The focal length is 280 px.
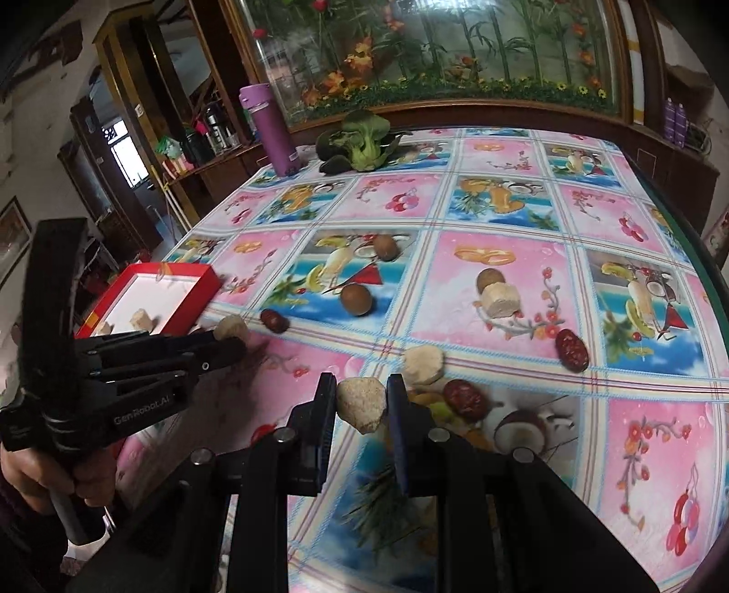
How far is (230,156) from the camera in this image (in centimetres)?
128.2

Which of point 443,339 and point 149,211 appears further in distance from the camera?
point 149,211

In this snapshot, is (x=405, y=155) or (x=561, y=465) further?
(x=405, y=155)

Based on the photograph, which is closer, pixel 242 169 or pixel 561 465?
pixel 561 465

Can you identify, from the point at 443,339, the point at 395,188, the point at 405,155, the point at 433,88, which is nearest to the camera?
the point at 443,339

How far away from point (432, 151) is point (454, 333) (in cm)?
37.9

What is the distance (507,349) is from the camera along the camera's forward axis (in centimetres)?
16.3

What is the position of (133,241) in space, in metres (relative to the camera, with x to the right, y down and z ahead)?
(-3.086, -0.898, 2.791)

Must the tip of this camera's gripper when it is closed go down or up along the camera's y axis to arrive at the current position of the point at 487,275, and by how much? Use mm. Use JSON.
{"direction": "up", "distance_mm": 60}

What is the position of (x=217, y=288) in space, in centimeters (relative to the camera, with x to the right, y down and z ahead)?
(-16.7, -2.3, 29.7)

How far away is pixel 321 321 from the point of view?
221 millimetres

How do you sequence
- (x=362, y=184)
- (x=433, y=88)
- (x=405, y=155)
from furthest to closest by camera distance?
(x=433, y=88) → (x=405, y=155) → (x=362, y=184)

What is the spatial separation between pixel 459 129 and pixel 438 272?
1.355 feet

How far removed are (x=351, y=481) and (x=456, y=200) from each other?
0.295 meters

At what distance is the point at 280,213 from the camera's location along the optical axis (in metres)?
0.389

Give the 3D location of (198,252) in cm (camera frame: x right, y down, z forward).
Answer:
(-26.3, -9.1, 39.3)

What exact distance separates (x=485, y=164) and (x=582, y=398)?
36.0 centimetres

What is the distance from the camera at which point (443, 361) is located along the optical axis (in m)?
0.158

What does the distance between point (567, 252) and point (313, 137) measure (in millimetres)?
1391

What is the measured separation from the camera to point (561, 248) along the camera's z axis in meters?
0.205

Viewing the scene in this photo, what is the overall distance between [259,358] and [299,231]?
0.586 feet

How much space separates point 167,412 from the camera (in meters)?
0.105

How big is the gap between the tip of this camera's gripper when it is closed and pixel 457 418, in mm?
61

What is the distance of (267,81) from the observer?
1073mm

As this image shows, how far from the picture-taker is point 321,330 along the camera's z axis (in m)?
0.215

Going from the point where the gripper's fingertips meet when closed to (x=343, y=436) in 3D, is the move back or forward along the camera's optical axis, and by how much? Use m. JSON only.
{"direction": "forward", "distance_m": 0.024}

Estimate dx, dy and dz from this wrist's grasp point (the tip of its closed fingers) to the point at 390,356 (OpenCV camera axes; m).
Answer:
(0.018, -0.005, 0.055)
